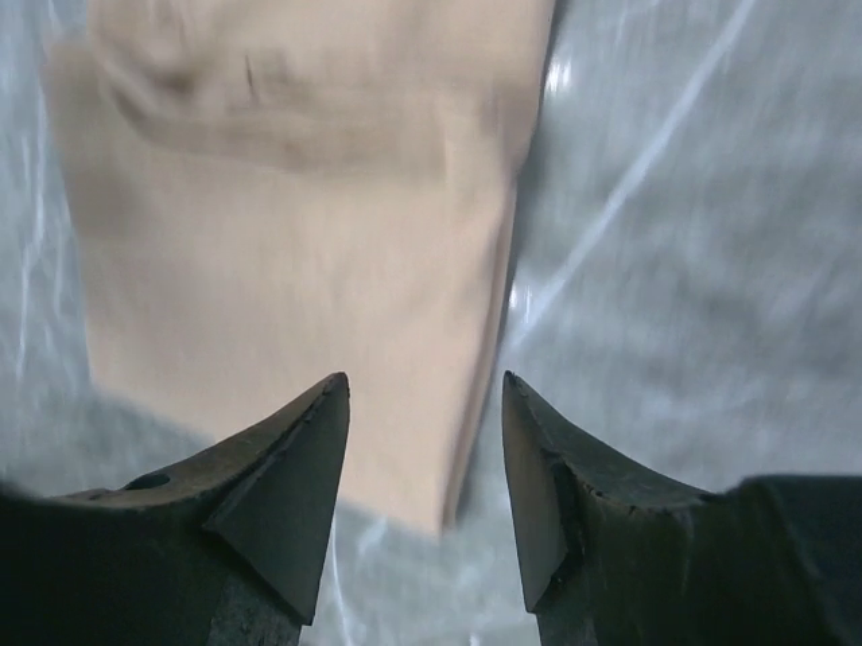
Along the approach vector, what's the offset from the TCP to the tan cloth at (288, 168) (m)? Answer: 0.123
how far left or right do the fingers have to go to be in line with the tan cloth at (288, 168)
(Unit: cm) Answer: left 6.5
